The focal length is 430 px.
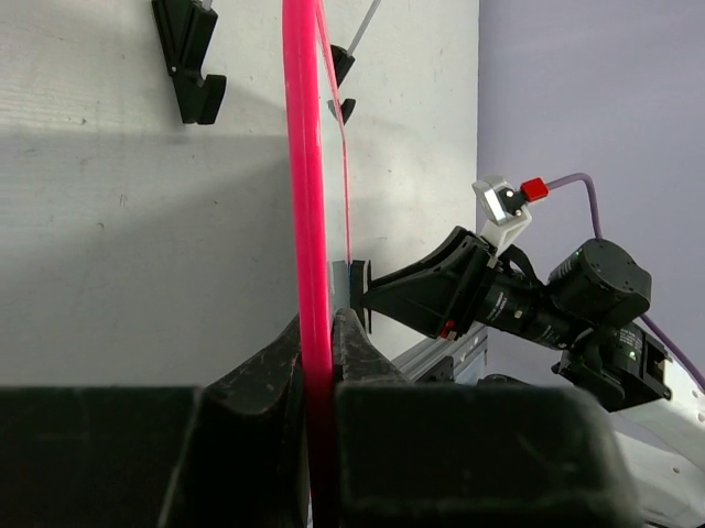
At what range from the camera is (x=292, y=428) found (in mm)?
73

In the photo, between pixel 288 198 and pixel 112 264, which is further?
pixel 288 198

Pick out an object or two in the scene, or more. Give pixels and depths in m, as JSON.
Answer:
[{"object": "whiteboard", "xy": [220, 231], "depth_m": 0.311}]

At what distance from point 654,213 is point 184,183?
0.708 m

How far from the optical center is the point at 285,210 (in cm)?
36.6

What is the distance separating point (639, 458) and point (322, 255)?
57.2 cm

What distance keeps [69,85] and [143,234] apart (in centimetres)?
8.7

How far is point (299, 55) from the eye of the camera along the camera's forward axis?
0.082 m

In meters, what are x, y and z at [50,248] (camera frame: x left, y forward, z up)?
(0.151, 0.220, 0.010)

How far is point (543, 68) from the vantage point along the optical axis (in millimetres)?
726

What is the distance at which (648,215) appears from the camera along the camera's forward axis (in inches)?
26.57

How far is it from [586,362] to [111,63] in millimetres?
428

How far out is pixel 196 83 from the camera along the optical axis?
25.7 centimetres

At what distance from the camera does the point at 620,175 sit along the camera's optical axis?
688 mm

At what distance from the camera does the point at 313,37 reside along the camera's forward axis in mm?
83

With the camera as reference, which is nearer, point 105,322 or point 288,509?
point 288,509

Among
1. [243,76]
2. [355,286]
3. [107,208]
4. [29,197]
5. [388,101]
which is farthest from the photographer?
[388,101]

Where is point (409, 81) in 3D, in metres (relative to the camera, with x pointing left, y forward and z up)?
(-0.081, 0.534, 0.231)
